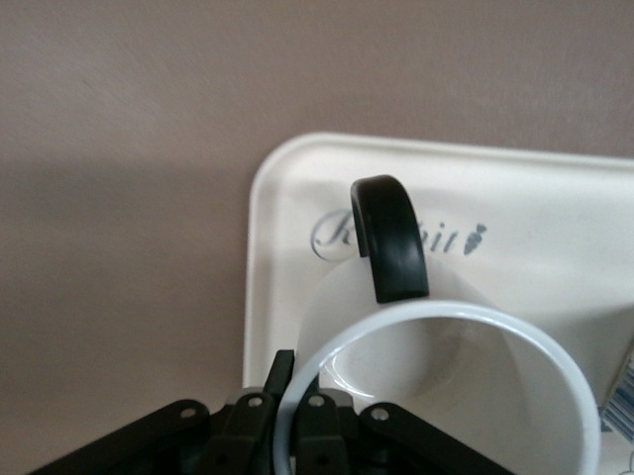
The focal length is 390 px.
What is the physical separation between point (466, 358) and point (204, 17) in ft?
0.666

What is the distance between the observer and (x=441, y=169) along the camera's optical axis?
18.3cm

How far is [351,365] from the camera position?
0.194m

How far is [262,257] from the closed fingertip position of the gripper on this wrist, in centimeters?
6.6

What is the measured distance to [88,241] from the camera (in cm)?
20.3

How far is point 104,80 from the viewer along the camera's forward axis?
0.185 meters

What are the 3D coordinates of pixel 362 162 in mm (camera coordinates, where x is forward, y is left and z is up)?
(183, -20, 38)

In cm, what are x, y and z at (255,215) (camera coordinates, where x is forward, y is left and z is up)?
(18.8, 3.2, 1.3)

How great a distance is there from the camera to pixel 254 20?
17.6 centimetres

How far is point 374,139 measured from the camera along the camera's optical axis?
0.185 meters

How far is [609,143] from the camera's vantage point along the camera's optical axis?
18.1 cm

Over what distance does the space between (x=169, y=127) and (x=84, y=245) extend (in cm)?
8.0

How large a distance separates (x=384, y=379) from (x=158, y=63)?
191 millimetres

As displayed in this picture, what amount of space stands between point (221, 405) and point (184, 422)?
0.399ft

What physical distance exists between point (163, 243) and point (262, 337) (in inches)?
2.82

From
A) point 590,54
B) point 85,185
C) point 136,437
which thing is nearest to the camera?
point 136,437

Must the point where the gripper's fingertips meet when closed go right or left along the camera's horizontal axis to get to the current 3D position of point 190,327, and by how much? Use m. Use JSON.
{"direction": "left", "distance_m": 0.061}

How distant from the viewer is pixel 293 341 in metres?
0.204

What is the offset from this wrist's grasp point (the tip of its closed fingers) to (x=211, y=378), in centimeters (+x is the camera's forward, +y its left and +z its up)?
(5.2, 5.1, -1.5)

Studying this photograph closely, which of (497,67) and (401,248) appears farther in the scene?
(497,67)

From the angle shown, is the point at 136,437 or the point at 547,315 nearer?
the point at 136,437

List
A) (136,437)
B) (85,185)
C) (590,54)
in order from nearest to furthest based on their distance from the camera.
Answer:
(136,437), (590,54), (85,185)

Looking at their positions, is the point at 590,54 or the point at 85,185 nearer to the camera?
the point at 590,54

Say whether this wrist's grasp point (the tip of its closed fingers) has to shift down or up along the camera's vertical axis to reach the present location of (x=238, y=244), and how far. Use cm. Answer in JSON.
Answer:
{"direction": "up", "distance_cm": 6.1}

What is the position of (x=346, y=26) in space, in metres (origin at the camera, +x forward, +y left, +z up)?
(0.175, -0.012, 0.099)

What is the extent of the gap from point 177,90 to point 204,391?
0.533ft

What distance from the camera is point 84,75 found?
0.607 ft
